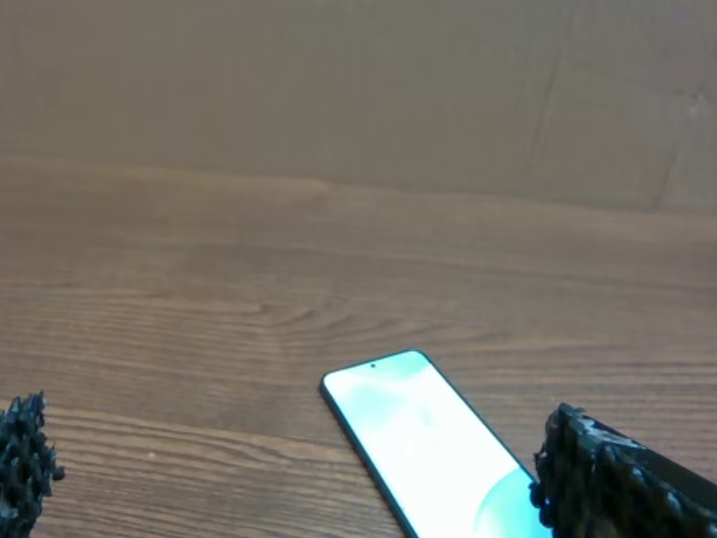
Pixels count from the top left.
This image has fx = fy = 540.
Tell me the sideways offset of the phone relative to the end effector. A rough figure will do. Spell it out.

right: seventy-nine millimetres

In the image, to point at the phone, up or down for the end effector?

down

